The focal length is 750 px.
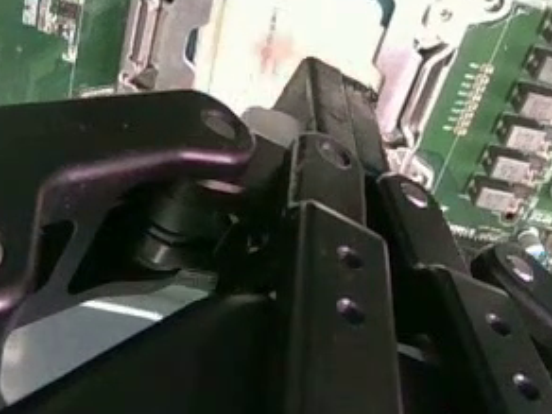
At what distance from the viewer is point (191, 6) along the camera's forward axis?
183 millimetres

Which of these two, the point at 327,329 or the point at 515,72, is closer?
the point at 327,329

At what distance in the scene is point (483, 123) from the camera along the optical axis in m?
0.211

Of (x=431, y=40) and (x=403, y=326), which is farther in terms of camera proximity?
(x=431, y=40)

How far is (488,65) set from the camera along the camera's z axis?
0.200 meters

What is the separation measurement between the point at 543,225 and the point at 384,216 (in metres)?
0.126

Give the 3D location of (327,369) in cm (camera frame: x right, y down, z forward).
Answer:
(0.5, 1.6, 7.6)

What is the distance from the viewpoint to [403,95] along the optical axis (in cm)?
19.9

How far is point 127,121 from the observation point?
10.4 centimetres

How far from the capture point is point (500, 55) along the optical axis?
0.199 metres

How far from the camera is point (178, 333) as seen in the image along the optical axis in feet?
0.272

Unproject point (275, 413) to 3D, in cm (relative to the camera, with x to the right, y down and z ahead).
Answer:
(0.0, 1.9, 7.2)

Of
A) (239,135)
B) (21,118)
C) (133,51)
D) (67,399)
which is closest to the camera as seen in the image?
(67,399)

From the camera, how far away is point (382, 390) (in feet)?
0.254

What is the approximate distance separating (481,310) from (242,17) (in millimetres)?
109

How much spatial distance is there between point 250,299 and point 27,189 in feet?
0.097

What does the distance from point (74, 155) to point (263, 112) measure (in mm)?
55

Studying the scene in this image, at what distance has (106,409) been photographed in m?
0.070

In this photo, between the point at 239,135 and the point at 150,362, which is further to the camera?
the point at 239,135

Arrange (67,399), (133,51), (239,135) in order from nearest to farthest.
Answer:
(67,399)
(239,135)
(133,51)

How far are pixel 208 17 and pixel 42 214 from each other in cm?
11.0

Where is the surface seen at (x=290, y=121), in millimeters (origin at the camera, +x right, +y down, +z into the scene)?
(3, -16, 141)

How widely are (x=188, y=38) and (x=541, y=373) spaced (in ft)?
0.417
